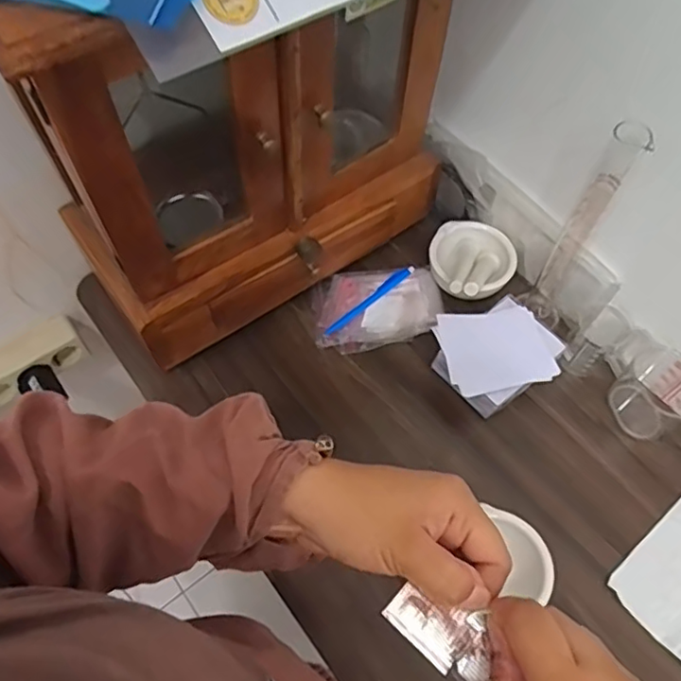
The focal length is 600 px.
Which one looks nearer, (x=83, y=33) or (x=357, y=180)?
(x=83, y=33)

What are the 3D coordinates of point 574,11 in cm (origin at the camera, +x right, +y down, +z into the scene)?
(19.8, -27.7, 51.9)

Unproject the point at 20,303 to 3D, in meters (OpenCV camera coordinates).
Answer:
(-0.377, -0.044, 0.695)

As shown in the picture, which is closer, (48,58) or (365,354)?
(48,58)

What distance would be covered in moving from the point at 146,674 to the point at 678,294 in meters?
0.58

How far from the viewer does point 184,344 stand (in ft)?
2.08

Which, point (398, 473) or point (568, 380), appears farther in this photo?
point (568, 380)

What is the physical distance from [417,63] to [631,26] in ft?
0.58

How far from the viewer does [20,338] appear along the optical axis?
0.74 meters

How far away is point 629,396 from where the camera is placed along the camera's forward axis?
2.218 feet

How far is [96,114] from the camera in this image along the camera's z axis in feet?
1.22

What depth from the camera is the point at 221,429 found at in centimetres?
30.9

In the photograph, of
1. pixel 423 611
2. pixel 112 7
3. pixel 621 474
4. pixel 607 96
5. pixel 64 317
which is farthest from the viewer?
pixel 64 317

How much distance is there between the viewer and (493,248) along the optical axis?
0.72 meters

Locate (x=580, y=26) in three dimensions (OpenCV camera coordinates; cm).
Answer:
(20.5, -26.9, 52.6)

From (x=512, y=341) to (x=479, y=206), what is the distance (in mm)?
176

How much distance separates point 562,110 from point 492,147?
80 mm

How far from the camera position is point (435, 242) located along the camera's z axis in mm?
719

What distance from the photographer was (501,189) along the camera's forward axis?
67.1 centimetres

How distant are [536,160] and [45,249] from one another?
53.5 cm

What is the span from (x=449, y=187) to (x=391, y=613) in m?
0.56

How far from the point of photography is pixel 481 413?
62.6 centimetres

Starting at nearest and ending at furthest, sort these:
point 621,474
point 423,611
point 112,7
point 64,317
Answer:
point 423,611 < point 112,7 < point 621,474 < point 64,317
